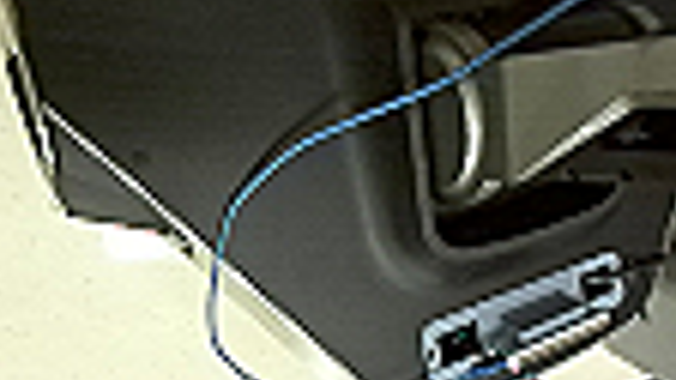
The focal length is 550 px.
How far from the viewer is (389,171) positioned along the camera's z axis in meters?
0.39

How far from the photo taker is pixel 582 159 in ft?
1.00

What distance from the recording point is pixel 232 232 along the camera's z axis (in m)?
0.37

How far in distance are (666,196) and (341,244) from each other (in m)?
0.37

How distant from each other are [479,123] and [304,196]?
0.13m

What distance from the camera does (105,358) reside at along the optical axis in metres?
0.68

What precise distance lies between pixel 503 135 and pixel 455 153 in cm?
3.7

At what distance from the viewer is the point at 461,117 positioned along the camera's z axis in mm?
347

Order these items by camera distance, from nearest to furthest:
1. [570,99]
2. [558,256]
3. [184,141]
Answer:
[570,99], [184,141], [558,256]

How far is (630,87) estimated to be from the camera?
263 millimetres

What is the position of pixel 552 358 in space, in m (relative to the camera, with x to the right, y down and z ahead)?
(0.192, 0.151, 0.471)

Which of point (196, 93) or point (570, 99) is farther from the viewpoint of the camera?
point (196, 93)

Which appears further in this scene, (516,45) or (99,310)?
(99,310)

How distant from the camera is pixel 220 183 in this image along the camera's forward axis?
0.37m

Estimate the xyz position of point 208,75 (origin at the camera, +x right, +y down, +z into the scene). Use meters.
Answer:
(-0.084, -0.074, 0.368)

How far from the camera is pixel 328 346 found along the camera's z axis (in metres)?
0.40

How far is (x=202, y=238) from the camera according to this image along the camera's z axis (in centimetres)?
36.9

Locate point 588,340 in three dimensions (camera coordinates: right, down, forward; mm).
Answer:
(236, 142, 494)

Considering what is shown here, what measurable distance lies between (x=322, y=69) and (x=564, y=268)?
0.29 metres

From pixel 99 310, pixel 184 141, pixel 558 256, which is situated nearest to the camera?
pixel 184 141

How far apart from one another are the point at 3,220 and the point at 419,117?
0.50 metres

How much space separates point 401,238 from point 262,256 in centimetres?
10.4

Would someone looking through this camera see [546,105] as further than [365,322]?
No
